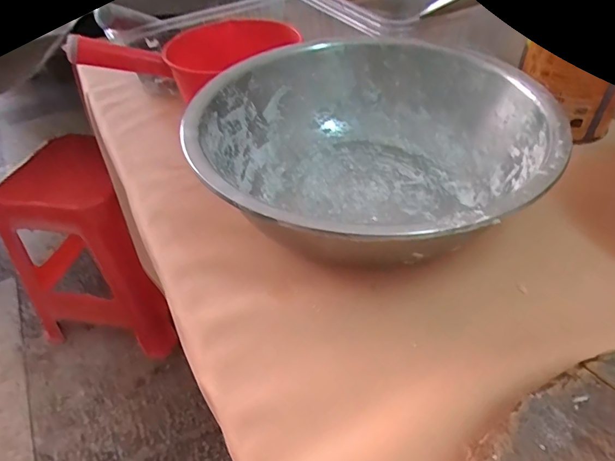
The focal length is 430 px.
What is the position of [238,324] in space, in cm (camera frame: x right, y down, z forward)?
(-5.9, 8.0, 37.1)

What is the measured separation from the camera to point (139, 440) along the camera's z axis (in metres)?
0.988

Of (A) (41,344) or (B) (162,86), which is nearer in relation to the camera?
(B) (162,86)

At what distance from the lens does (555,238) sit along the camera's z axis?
42.5 cm

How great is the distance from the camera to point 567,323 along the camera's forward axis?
0.354 meters

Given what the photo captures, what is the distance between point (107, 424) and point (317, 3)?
3.289 ft

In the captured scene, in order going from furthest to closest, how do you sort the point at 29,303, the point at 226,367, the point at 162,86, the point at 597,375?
the point at 29,303
the point at 162,86
the point at 226,367
the point at 597,375

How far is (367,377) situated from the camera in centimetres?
32.6

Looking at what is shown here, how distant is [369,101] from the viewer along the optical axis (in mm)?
565

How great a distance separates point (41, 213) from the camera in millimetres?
957

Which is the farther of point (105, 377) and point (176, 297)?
point (105, 377)

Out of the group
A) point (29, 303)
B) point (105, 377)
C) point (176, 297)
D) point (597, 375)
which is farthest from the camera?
point (29, 303)

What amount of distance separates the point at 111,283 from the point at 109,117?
24.93 inches

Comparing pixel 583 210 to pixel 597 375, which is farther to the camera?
pixel 583 210

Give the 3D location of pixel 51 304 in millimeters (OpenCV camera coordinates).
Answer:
(-722, 209, 1222)

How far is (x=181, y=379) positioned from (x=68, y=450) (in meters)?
0.279

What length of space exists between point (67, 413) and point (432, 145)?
1054 mm

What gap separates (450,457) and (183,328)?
22.8cm

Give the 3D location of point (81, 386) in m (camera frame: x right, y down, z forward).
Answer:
(-0.581, 0.401, 1.112)

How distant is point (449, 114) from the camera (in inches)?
20.45

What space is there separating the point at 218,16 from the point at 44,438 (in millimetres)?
1011

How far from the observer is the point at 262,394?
323 millimetres

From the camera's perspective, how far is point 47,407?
3.499 ft
